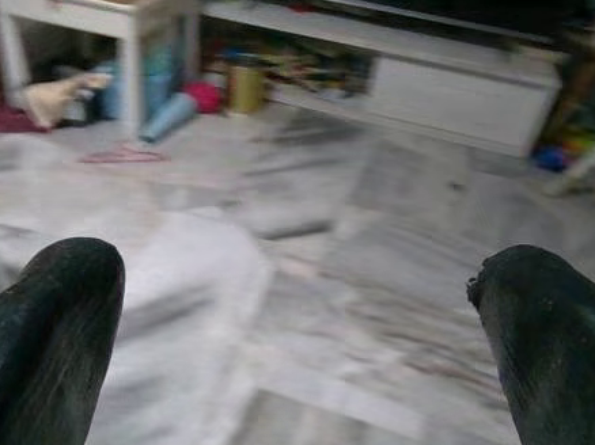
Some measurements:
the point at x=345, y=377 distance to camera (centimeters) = 104
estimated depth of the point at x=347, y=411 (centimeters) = 98
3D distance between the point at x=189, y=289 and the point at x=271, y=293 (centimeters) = 17
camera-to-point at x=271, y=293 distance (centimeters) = 119
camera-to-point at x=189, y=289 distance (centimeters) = 117
